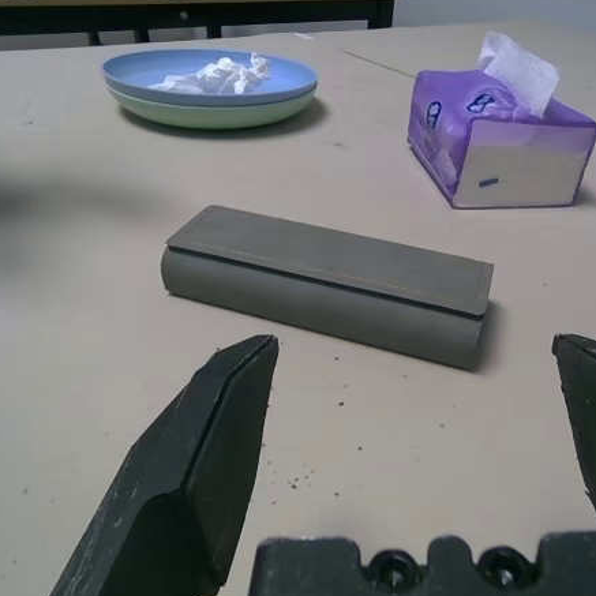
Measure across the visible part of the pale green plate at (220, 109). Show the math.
True size ≈ 14.7 cm
Edge pixels: (124, 108), (301, 110)
Size in the image = √((301 - 124)² + (110 - 108)²) = 177 px
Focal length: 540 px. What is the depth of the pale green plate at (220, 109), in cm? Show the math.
Distance from the camera = focal length · true size / size in the image = 540 · 14.7 / 177 = 44.8 cm
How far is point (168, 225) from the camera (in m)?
0.314
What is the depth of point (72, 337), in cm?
22.8
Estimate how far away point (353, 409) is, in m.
0.210
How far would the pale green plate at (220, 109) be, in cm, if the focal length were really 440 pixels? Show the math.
Distance from the camera = focal length · true size / size in the image = 440 · 14.7 / 177 = 36.5 cm
